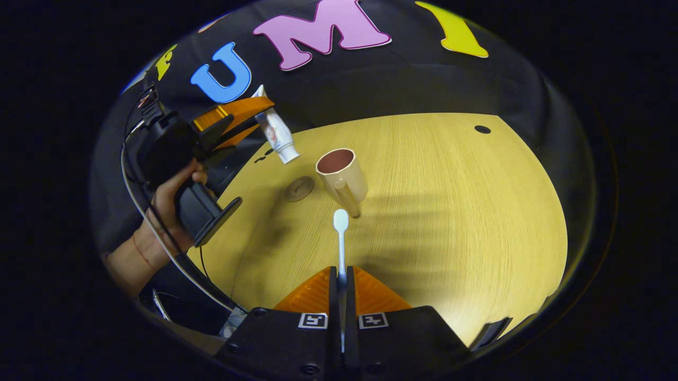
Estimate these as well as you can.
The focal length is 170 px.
[INFO] the surface at (237,292) distance from lens: 11.3in
[INFO] the surface at (275,218) / the surface at (469,268) distance: 16.7in
[INFO] depth at the surface at (359,308): 3.1in
